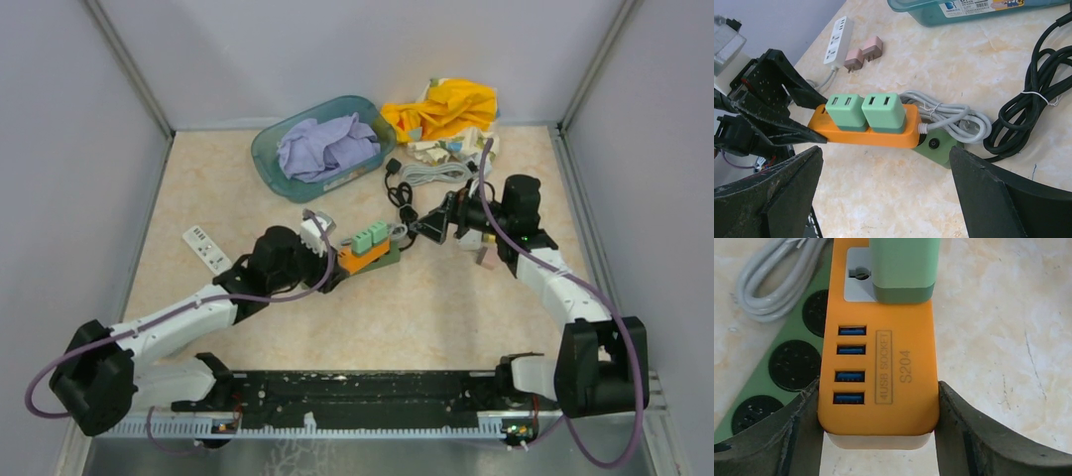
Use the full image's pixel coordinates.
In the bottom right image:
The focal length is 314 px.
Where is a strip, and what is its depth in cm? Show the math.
Pixel: (879, 370)
Edges: (883, 330), (883, 404)
Size in pixels = 404 - 330 = 74 px
Actual size ~ 3.1 cm
Depth = focal length * actual size / size in pixels = 314 * 3.1 / 74 = 13.2 cm
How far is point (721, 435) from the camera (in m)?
0.212
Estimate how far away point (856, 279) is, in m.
0.143
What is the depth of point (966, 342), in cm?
28.3
